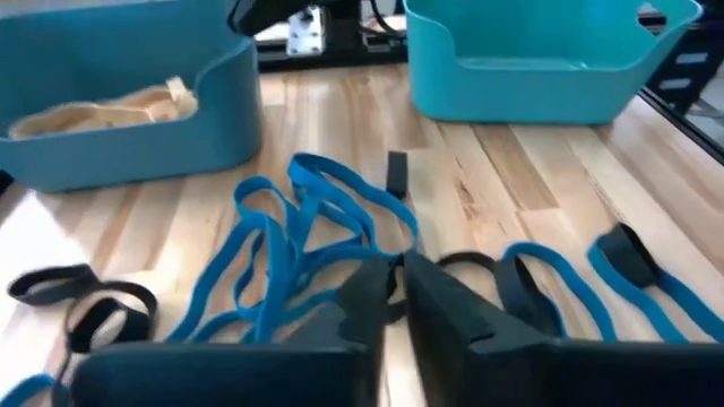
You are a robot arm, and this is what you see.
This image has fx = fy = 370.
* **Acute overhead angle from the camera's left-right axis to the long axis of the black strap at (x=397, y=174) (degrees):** 86
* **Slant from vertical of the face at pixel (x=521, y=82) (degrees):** 8
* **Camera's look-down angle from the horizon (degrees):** 46
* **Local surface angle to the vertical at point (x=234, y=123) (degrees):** 9
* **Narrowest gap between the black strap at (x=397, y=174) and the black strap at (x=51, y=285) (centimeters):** 24.3
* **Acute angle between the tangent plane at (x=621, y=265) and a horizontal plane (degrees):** 68
